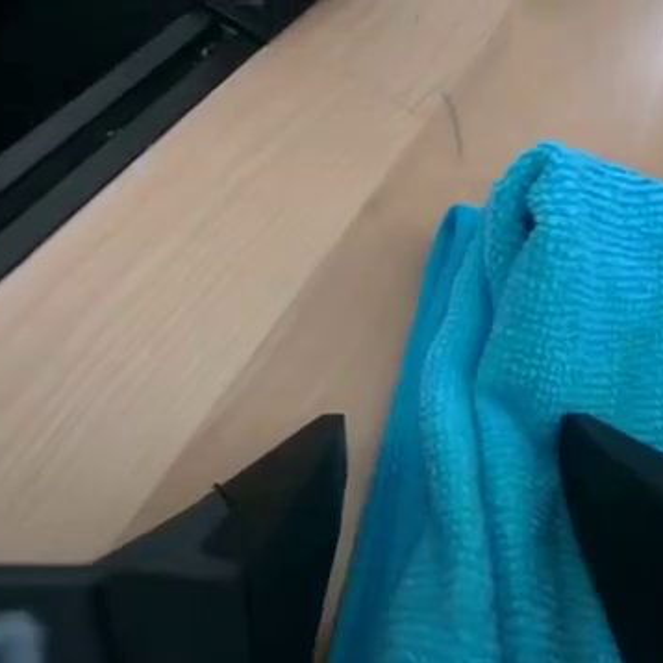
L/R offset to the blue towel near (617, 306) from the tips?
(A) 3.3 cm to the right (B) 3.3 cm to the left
(A) 3.3 cm to the right
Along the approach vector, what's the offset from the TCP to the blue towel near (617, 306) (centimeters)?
1.3 cm.
